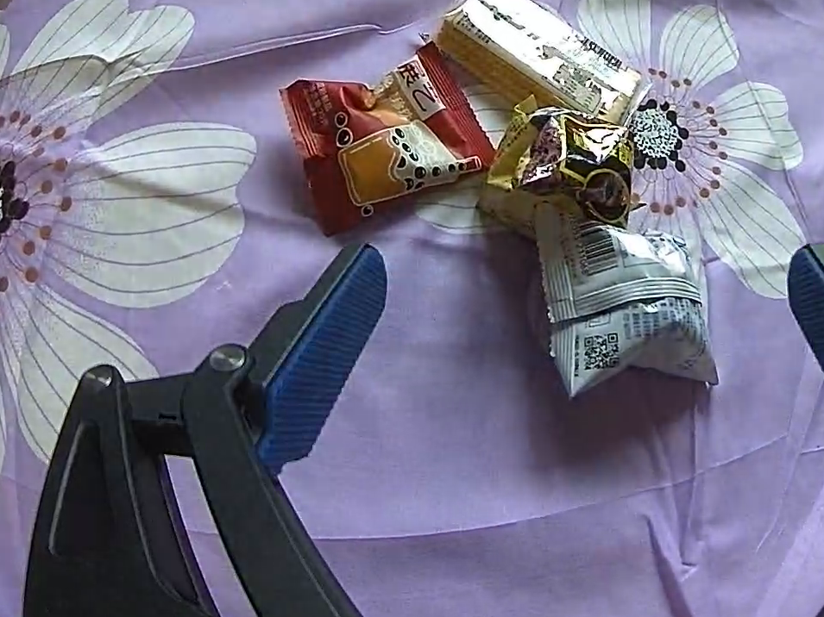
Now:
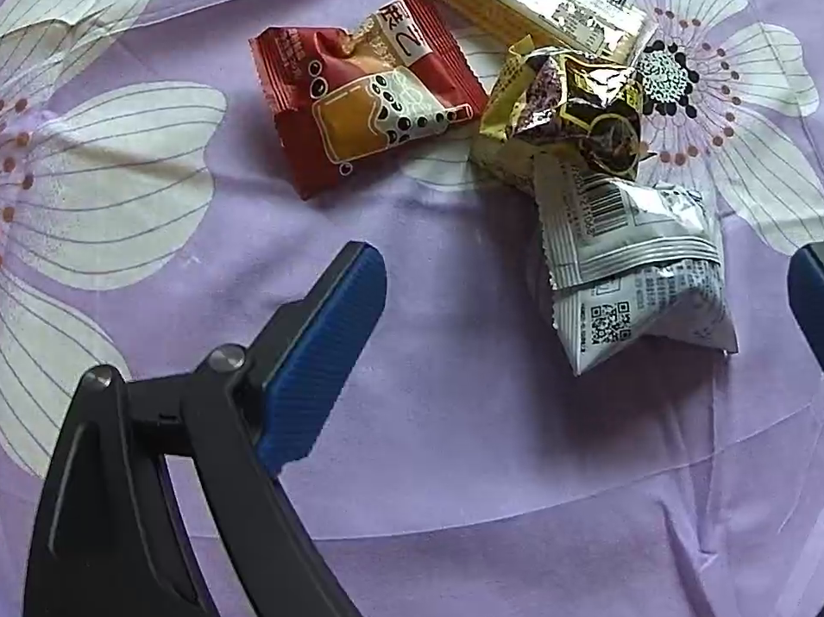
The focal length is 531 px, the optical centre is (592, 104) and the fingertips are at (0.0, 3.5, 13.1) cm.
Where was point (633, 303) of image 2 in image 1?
[621, 335]
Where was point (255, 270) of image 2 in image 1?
[280, 296]
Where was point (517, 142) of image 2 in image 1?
[521, 192]
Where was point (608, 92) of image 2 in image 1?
[603, 150]
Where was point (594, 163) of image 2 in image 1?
[589, 212]
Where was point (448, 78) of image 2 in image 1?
[459, 133]
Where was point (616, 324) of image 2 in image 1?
[606, 353]
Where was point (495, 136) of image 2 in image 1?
[502, 186]
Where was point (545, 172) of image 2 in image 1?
[546, 220]
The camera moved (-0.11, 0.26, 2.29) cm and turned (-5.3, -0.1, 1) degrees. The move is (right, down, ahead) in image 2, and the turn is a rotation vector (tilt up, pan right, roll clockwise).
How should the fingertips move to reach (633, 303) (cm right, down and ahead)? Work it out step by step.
Same point in image 1: (621, 335)
Lens distortion: too large to triangulate
Depth by eye ≈ 14.7 cm
Right of the camera ≈ 1.2 cm
Down from the camera ≈ 5.8 cm
Offset = (right, down, depth) − fingertips = (1.2, 5.8, 14.7) − (0.0, 3.5, 13.1) = (1.2, 2.3, 1.6) cm
Is that point where the fingertips would close? no
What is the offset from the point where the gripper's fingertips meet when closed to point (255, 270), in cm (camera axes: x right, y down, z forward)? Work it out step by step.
Same point in image 1: (280, 296)
Lens distortion: too large to triangulate
Depth by eye ≈ 13.6 cm
Right of the camera ≈ -10.6 cm
Down from the camera ≈ 5.2 cm
Offset = (right, down, depth) − fingertips = (-10.6, 5.2, 13.6) − (0.0, 3.5, 13.1) = (-10.6, 1.7, 0.5) cm
Is that point where the fingertips would close? no
